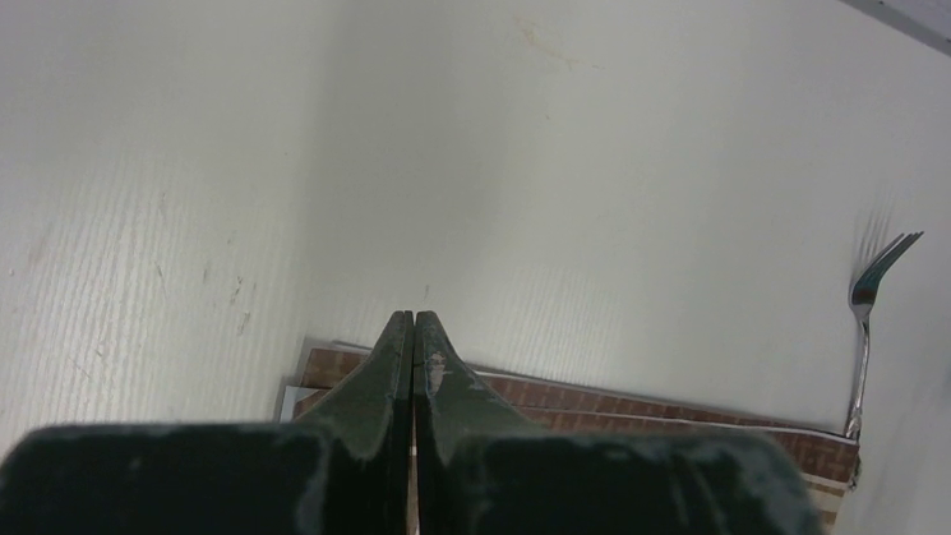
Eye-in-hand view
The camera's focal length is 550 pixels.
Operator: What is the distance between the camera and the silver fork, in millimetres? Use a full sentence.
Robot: The silver fork is at a depth of 379 mm.
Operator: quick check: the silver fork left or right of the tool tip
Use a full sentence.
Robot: Compared with the jaws, the silver fork is off to the right.
